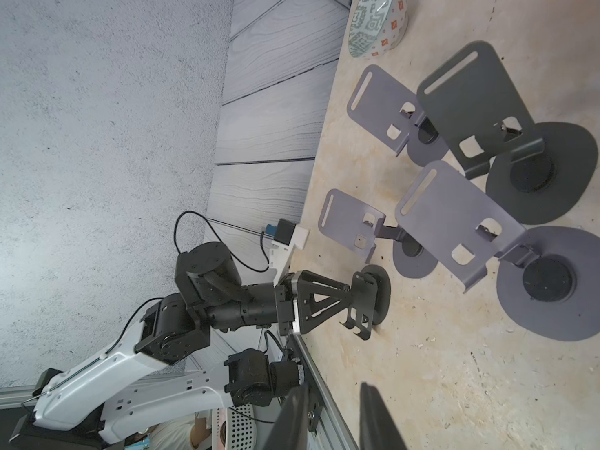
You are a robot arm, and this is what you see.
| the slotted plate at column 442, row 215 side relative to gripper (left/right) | right |
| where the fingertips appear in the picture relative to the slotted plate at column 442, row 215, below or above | below |
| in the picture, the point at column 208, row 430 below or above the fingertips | below |
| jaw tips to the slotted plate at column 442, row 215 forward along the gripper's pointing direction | 13 cm |
